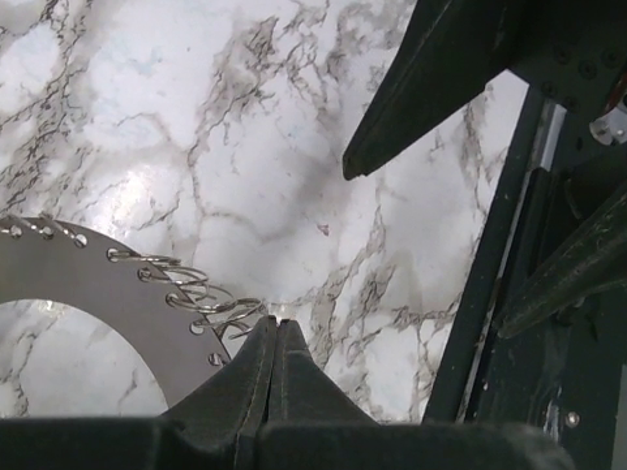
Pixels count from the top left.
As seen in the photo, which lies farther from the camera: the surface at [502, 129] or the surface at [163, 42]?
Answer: The surface at [502, 129]
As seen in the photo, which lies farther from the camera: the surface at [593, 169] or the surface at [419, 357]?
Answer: The surface at [593, 169]
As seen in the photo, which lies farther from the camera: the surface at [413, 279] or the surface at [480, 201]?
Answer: The surface at [480, 201]
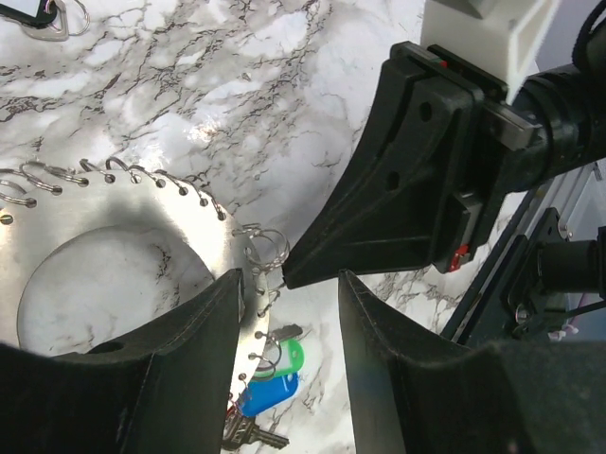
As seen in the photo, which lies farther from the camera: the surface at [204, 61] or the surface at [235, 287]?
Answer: The surface at [204, 61]
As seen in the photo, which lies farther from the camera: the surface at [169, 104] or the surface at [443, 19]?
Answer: The surface at [169, 104]
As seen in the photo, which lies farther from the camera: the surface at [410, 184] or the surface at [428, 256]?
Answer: The surface at [428, 256]
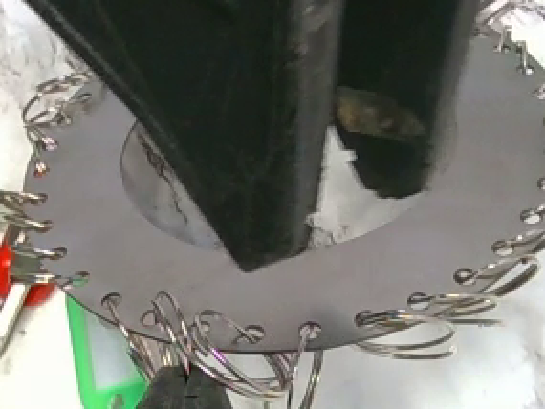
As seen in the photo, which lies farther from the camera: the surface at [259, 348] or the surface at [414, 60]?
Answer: The surface at [259, 348]
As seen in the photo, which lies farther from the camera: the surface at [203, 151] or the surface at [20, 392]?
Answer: The surface at [20, 392]
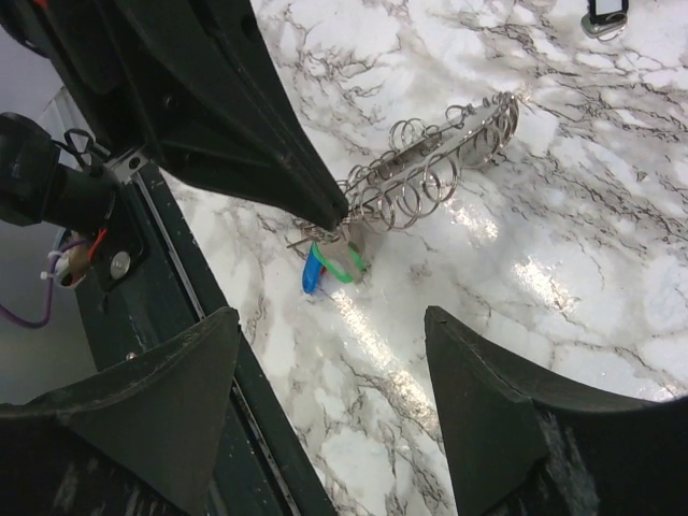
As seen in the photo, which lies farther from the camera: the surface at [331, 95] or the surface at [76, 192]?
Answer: The surface at [76, 192]
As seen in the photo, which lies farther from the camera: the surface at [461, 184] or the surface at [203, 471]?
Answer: The surface at [461, 184]
